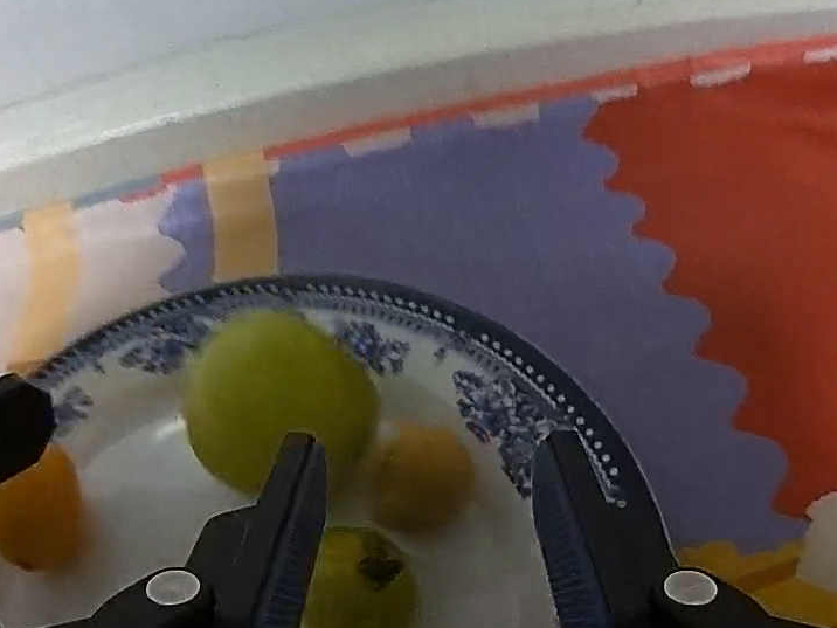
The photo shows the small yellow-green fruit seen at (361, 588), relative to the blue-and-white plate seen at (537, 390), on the left.
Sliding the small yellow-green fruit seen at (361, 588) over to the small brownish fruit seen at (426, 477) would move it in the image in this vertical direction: up.
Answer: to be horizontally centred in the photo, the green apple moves right.
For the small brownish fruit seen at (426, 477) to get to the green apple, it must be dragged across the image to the left.
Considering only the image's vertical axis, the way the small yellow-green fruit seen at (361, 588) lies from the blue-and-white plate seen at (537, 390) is down.
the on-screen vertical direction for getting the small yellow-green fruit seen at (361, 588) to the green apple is up
